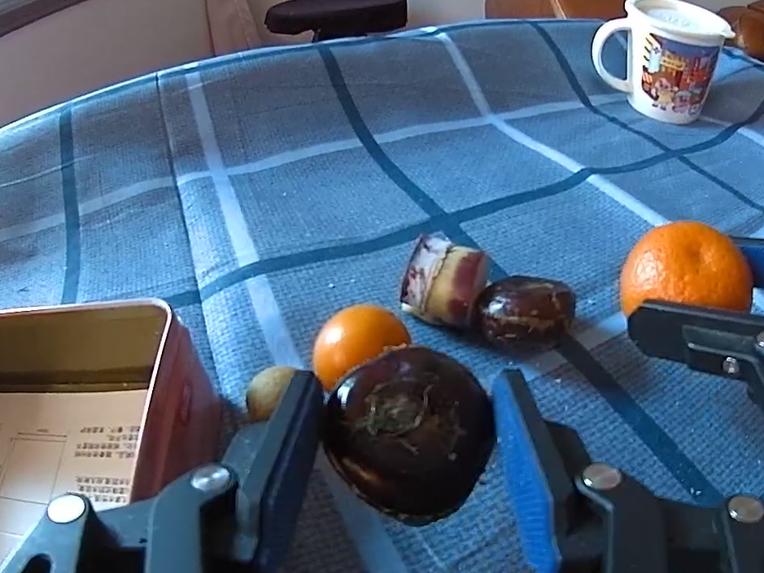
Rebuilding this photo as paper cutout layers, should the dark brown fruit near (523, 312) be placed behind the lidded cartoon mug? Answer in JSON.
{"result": "no"}

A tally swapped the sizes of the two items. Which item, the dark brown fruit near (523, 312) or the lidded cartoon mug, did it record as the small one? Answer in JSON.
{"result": "the lidded cartoon mug"}

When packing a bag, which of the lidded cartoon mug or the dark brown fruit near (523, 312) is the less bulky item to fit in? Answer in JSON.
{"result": "the dark brown fruit"}

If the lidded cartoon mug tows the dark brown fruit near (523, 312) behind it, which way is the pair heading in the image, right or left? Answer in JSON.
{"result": "right"}

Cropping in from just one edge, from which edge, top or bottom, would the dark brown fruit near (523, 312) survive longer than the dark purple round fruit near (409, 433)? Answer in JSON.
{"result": "bottom"}

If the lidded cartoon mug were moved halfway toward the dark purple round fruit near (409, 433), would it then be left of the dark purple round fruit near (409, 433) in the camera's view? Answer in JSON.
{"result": "no"}

